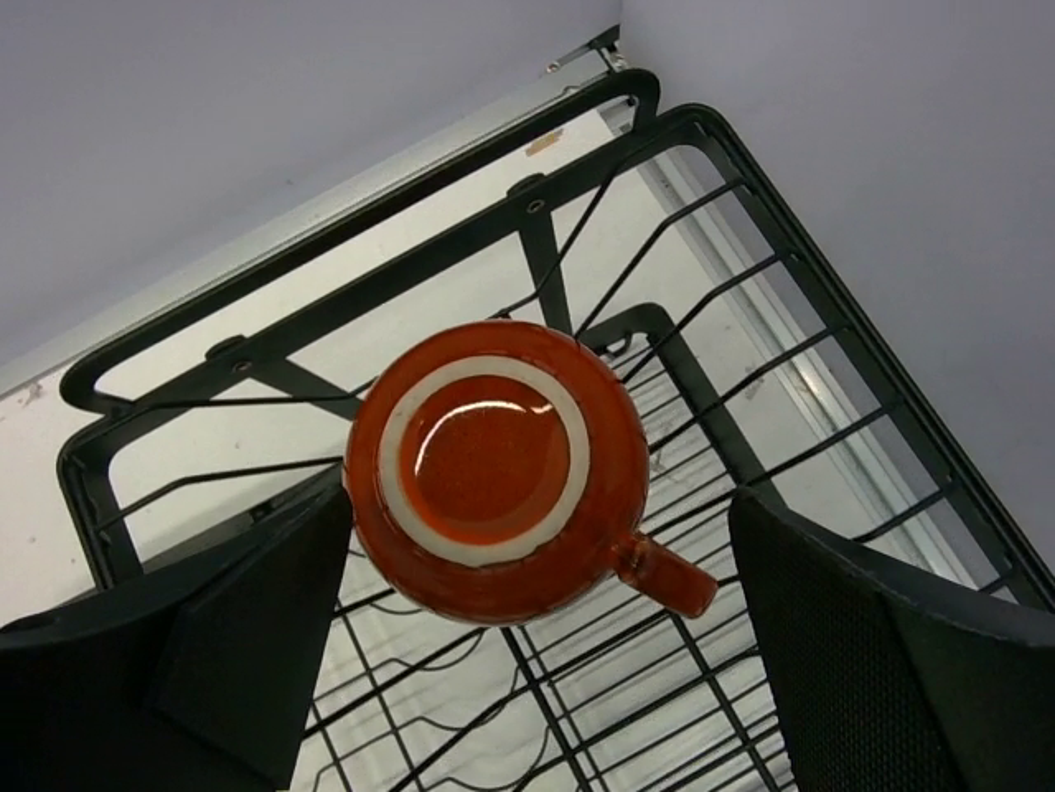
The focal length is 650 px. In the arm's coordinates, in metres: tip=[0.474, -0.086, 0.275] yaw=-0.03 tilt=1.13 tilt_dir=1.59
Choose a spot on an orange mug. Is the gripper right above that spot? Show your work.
Orange mug: at (497, 457)
Where the gripper would land: (535, 485)
Offset right in the picture ≈ -0.009 m
Offset up in the picture ≈ 0.006 m
Picture right, in the arm's axes = (cos(yaw), sin(yaw)) = (cos(-0.03), sin(-0.03)) = (1.000, -0.030)
Picture up, in the arm's axes = (-sin(yaw), cos(yaw)) = (0.030, 1.000)
Move = offset right * picture right + offset up * picture up = -0.009 * (1.000, -0.030) + 0.006 * (0.030, 1.000) = (-0.009, 0.006) m
Goal = tip + move = (0.474, -0.086) + (-0.009, 0.006) = (0.465, -0.080) m
Length of the move = sqrt((-0.009)^2 + 0.006^2) = 0.011 m
Lined up (within 0.02 m)? 0.011 < 0.02, so yes
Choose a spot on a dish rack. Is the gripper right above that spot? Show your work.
Dish rack: at (614, 693)
Where the gripper would land: (535, 485)
Offset right in the picture ≈ 0.020 m
Offset up in the picture ≈ -0.086 m
Picture right, in the arm's axes = (cos(yaw), sin(yaw)) = (cos(-0.03), sin(-0.03)) = (1.000, -0.030)
Picture up, in the arm's axes = (-sin(yaw), cos(yaw)) = (0.030, 1.000)
Move = offset right * picture right + offset up * picture up = 0.020 * (1.000, -0.030) + (-0.086) * (0.030, 1.000) = (0.017, -0.087) m
Goal = tip + move = (0.474, -0.086) + (0.017, -0.087) = (0.491, -0.173) m
Length of the move = sqrt(0.017^2 + (-0.087)^2) = 0.089 m
Lined up (within 0.02 m)? 0.089 >= 0.02, so no
